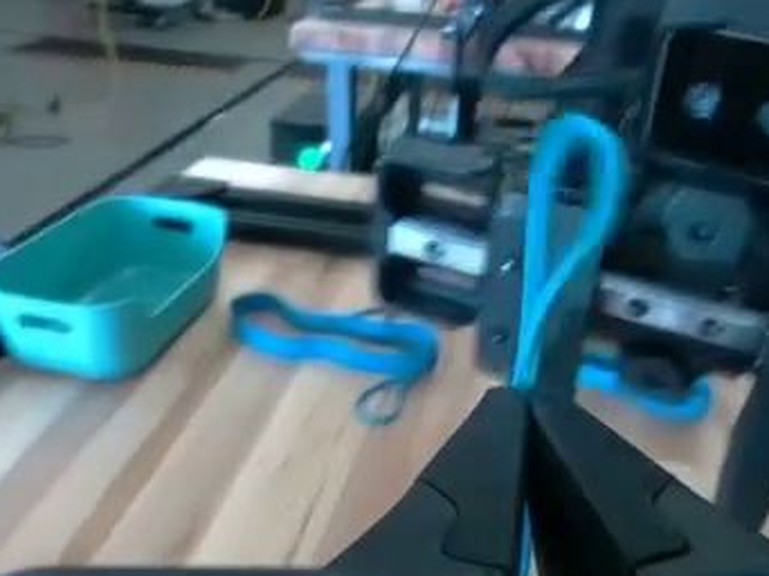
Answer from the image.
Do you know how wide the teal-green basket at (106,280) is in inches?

6.3

